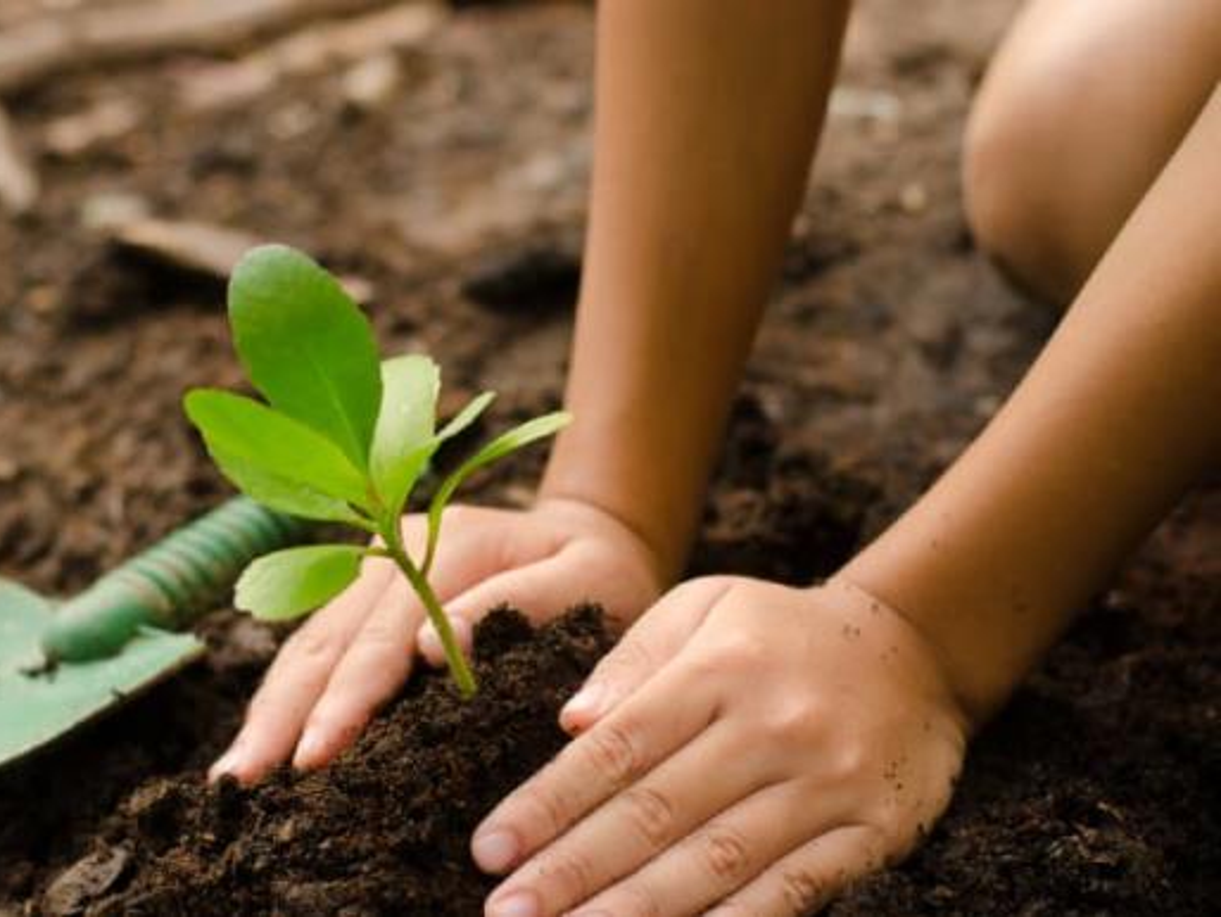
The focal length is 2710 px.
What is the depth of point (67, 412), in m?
1.130
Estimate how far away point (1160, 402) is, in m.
0.786
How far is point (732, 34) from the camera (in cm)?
87.0
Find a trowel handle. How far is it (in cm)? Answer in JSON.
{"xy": [167, 580], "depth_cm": 89.6}
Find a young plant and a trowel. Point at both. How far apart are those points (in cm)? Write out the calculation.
Young plant: at (336, 440), depth ~ 74.2 cm
Trowel: at (1, 654), depth ~ 91.3 cm
Offset across the image ~ 13.8 cm
Depth offset = 91.3 - 74.2 = 17.1 cm
Distance = sqrt(offset across the image**2 + depth offset**2) = sqrt(13.8**2 + 17.1**2) = 22.0 cm
